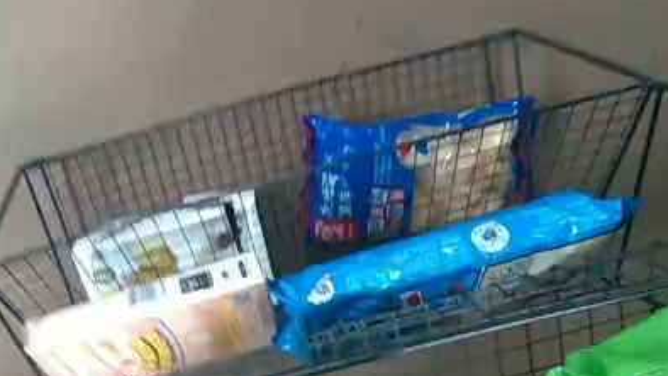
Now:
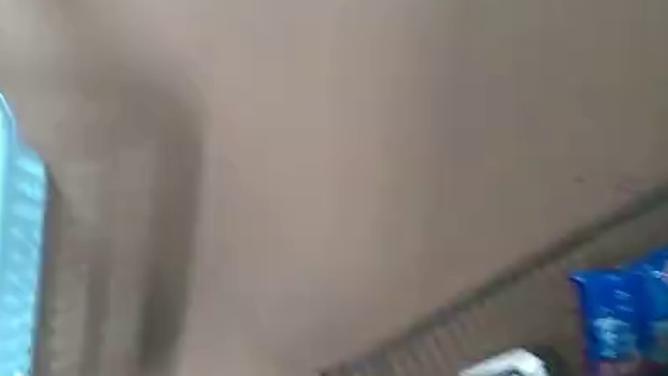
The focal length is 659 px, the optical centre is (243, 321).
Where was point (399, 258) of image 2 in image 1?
[147, 55]
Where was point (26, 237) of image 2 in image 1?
out of view
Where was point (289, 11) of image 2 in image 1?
out of view
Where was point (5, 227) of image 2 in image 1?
out of view
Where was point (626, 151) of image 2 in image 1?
[411, 3]
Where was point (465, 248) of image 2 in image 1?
[220, 63]
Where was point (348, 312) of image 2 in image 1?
[81, 102]
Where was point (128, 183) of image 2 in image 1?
out of view
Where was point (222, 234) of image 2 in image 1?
out of view
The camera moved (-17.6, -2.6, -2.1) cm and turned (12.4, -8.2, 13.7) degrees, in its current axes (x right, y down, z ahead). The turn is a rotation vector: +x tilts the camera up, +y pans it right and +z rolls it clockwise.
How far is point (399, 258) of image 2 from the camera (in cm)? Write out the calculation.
Match in image 1: (147, 55)
Lens distortion: small
Without the rotation = (147, 55) rotated by (-12.4, 8.2, -13.7) degrees = (205, 228)
Parallax in x = 205 − 399 = -194 px
Pixels from centre = 205 − 243 = -38 px
Depth = (focal length × move right − pixels from centre × move ahead) ÷ parallax = (659 × (-17.6) − (-38) × (-2.1)) ÷ (-194) = (-11598.4 − 79.8) ÷ (-194) = -11678.2 ÷ (-194) = 60.2 cm
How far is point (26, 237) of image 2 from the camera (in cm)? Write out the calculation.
Match in image 1: out of view, so can't triangulate
Depth ≈ 58.3 cm
